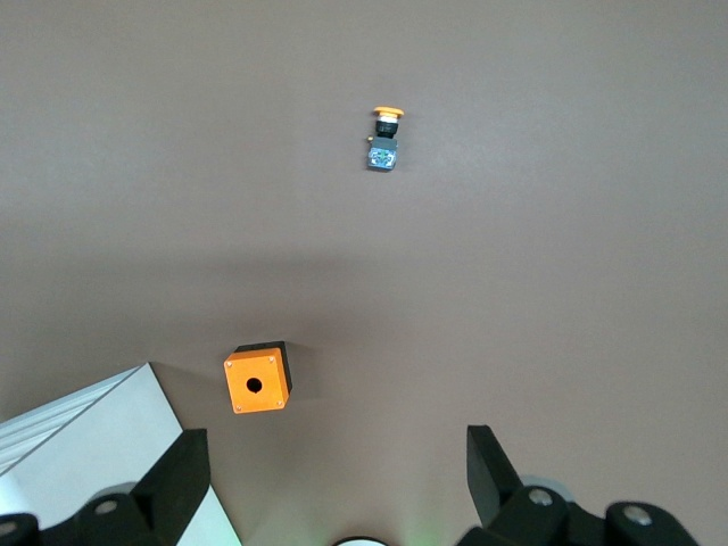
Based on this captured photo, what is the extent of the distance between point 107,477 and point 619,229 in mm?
712

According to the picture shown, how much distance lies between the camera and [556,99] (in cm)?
57.7

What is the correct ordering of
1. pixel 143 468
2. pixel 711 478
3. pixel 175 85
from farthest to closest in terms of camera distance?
pixel 711 478, pixel 175 85, pixel 143 468

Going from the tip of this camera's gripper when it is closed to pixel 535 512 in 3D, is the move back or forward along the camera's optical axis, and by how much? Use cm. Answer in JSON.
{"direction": "back", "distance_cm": 6.5}

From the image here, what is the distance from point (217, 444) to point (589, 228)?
2.082ft

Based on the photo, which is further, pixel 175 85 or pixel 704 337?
pixel 704 337

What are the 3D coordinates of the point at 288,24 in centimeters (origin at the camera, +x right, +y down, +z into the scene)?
(-10.2, -32.6, 56.9)

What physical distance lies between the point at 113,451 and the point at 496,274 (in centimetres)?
53.5

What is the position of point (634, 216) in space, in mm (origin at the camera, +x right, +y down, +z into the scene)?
(368, -80, 601)

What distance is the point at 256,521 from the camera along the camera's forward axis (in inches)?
27.67

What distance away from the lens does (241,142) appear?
0.597 meters

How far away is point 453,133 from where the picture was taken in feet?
1.930

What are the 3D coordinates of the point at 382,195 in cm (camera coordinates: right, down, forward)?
(2.2, -10.9, 60.5)

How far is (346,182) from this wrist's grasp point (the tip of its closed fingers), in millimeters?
478

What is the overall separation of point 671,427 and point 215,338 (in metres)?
0.695

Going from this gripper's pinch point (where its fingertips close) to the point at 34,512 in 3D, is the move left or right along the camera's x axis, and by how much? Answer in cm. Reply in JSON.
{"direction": "left", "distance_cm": 28.6}

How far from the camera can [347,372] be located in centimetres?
65.2

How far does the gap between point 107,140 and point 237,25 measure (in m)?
0.236

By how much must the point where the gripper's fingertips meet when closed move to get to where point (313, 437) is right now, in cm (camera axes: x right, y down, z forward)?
(-7.1, 19.0, 50.9)

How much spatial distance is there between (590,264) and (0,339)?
2.862 feet

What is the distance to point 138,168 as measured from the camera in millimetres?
606

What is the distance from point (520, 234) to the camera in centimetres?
61.0

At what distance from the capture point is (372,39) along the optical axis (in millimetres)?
570

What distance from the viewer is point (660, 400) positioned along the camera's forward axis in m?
0.649

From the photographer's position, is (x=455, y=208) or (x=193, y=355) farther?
(x=193, y=355)

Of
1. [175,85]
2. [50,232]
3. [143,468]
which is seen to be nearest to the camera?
[143,468]

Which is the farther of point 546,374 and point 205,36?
point 546,374
